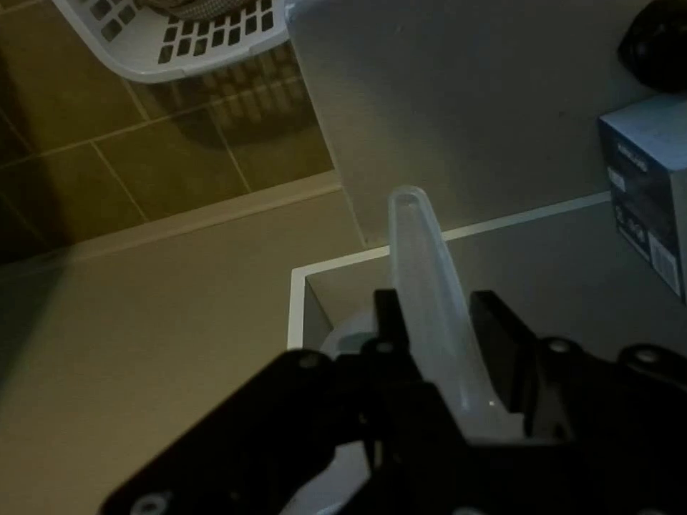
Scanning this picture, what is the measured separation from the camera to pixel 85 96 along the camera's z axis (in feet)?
3.898

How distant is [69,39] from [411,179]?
1010 mm

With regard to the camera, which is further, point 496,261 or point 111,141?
point 111,141

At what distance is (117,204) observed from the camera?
137.7 centimetres

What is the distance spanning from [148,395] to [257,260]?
1.249 feet

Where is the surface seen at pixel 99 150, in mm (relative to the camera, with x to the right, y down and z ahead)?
(-589, -259, 1274)

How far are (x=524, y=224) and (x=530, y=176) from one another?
0.146 ft

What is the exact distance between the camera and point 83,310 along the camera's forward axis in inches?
49.27

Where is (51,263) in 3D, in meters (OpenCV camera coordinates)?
(-0.796, 0.017, 1.433)

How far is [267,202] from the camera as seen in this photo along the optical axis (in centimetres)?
135.6

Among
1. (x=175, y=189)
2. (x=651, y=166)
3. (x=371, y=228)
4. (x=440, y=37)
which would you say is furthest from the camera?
(x=175, y=189)

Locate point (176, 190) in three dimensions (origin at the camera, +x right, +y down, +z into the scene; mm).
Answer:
(-433, -173, 1363)

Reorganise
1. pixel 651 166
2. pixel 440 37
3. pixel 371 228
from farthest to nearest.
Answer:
pixel 371 228 > pixel 440 37 > pixel 651 166

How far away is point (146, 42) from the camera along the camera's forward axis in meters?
0.980

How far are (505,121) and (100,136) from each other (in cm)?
111.7

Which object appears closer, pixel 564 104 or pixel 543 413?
pixel 543 413

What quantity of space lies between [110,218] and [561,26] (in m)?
1.305

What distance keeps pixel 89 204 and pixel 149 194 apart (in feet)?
0.530

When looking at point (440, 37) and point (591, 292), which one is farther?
point (591, 292)

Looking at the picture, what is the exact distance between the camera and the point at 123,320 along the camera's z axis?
3.874 ft

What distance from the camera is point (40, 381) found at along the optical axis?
3.606ft

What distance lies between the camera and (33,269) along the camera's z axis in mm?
1435

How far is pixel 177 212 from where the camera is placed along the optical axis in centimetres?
140.7
